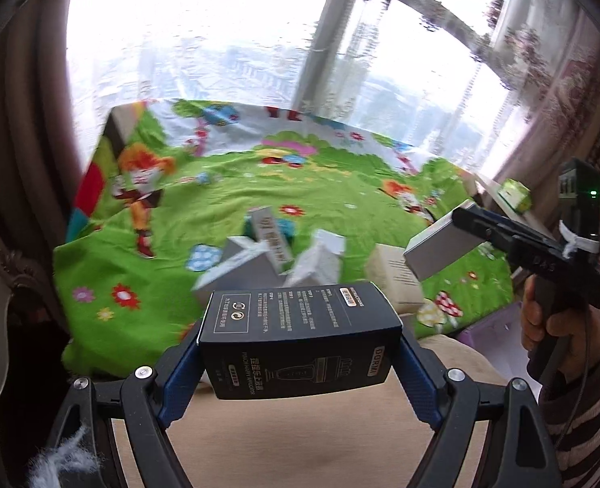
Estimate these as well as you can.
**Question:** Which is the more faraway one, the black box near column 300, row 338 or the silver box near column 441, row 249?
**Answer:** silver box

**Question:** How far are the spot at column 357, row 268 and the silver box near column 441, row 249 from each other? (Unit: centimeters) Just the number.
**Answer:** 16.6

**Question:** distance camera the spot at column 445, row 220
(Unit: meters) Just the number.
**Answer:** 0.201

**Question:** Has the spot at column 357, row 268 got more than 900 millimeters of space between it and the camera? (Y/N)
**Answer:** N

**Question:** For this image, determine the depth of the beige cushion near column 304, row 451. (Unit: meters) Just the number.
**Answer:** 0.115

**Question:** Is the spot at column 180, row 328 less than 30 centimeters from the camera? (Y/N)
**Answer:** Y

